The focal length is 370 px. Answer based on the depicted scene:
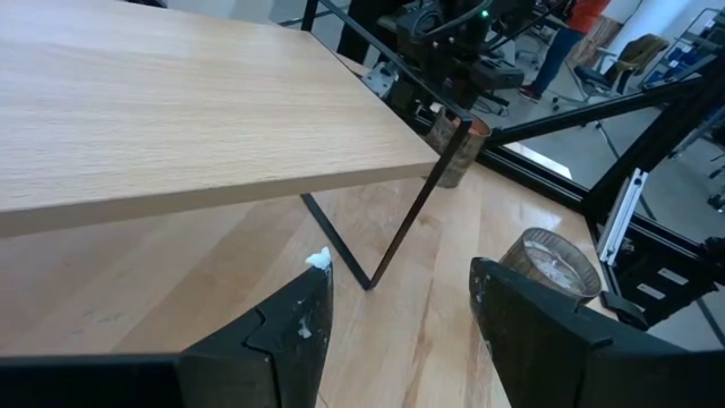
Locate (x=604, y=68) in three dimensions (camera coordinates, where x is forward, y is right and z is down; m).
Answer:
(4.141, 2.728, -1.588)

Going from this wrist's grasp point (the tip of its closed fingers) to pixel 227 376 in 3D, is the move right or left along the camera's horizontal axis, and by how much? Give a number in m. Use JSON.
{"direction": "left", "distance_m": 0.027}

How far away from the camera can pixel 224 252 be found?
31.0 centimetres

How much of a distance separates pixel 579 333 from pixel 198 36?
0.279 meters

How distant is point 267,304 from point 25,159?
11.9cm

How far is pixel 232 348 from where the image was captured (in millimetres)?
59

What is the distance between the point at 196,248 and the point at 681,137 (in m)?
0.650

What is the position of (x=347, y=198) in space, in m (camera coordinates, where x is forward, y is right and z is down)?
(0.422, -0.021, -0.010)

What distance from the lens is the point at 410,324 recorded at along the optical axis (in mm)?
321

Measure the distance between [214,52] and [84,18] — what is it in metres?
0.072

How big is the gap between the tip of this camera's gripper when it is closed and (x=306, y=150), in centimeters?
10.7

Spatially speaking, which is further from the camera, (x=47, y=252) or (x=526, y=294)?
(x=47, y=252)

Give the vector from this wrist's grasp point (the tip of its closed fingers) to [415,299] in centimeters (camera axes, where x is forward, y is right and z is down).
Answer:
(23.4, 3.7, 6.7)

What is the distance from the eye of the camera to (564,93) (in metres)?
4.047

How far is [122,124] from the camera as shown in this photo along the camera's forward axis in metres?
0.160

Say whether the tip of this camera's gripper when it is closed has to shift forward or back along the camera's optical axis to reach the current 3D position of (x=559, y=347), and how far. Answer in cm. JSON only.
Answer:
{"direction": "back", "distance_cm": 4.5}

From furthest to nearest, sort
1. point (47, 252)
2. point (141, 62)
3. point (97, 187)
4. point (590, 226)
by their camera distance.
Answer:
point (590, 226)
point (47, 252)
point (141, 62)
point (97, 187)

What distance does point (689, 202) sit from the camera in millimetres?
3214

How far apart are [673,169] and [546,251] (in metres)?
4.637

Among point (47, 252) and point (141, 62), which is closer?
point (141, 62)

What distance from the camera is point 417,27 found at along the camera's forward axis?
40.6 centimetres

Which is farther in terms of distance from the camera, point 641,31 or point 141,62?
point 641,31

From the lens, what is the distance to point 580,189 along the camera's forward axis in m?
0.627

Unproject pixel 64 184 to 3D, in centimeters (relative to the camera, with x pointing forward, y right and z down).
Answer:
(12.7, -10.5, -0.8)

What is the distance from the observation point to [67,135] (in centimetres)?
14.3

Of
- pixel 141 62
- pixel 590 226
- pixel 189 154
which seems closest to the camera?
pixel 189 154

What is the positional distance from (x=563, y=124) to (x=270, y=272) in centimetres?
48.7
